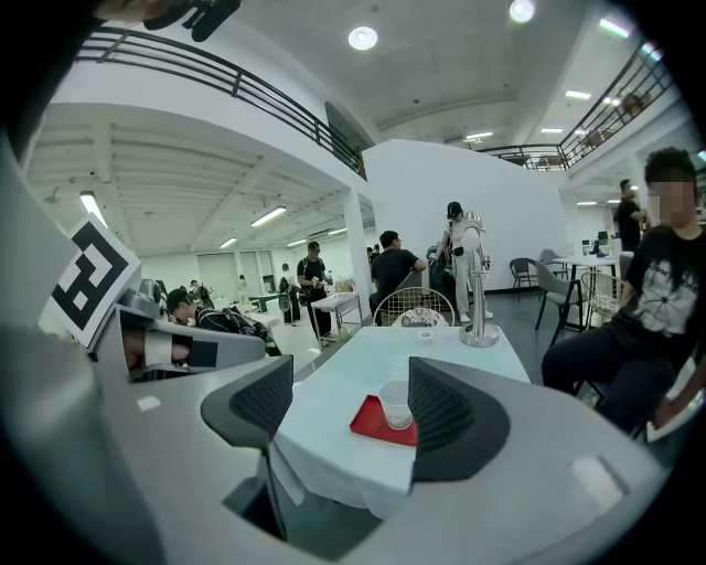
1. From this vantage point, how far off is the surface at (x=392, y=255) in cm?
168 cm
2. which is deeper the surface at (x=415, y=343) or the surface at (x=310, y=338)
The surface at (x=310, y=338)
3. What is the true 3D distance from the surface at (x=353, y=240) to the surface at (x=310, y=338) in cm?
194 cm
